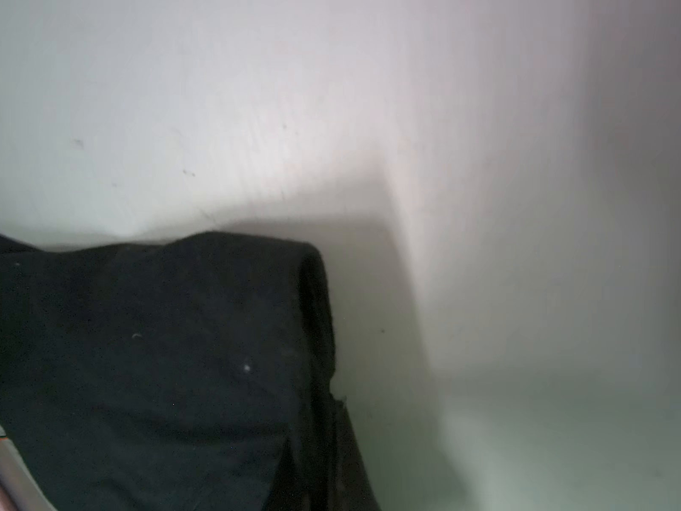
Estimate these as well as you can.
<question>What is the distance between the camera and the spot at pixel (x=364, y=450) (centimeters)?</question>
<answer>~10.8 cm</answer>
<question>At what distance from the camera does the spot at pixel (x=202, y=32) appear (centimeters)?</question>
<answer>~6.9 cm</answer>
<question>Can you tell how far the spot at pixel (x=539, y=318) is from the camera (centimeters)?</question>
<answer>~7.5 cm</answer>
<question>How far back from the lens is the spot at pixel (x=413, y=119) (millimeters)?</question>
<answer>~65 mm</answer>
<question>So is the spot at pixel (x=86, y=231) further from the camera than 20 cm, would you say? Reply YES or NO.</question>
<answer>NO</answer>
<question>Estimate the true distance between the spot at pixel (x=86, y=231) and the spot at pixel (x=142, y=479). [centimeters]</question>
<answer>~11.4 cm</answer>
